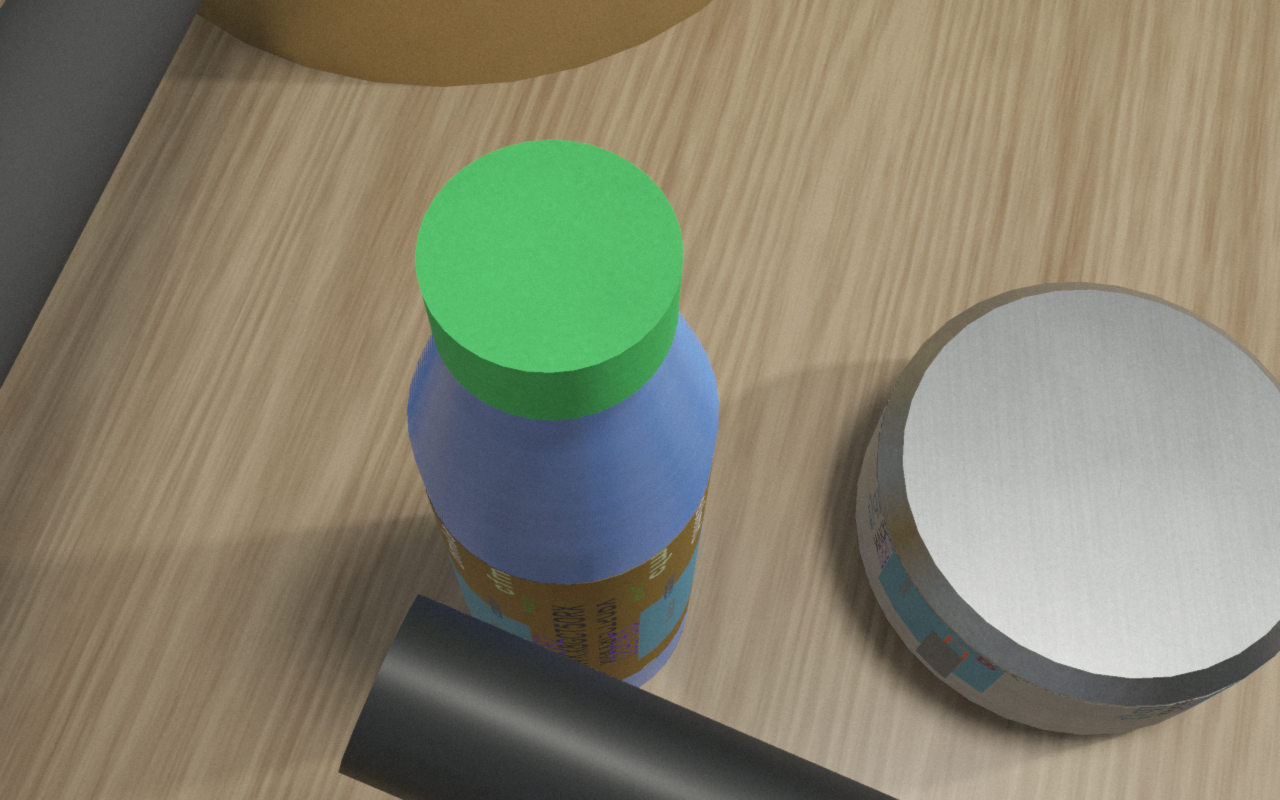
From the viewpoint of this shot, is the can at x=1078, y=508 under 100 mm away? (yes/no)
No
How distant is the bottle at x=564, y=403 from the spot at pixel x=1155, y=312?
Roughly 159 mm
What's the range from the camera to the spot at pixel x=454, y=370?
Roughly 160 mm
Along the optical axis, what's the offset from the bottle at x=564, y=403 to the spot at pixel x=520, y=522?
Roughly 24 mm
Compute the norm of the vector from the can at x=1078, y=508 to the spot at pixel x=1158, y=541.
Roughly 15 mm
Depth estimate for the spot at pixel x=1272, y=483, please.
Roughly 257 mm
Tell me how far into the scene the spot at pixel x=1214, y=235 sits, measured from the camera.
Roughly 319 mm
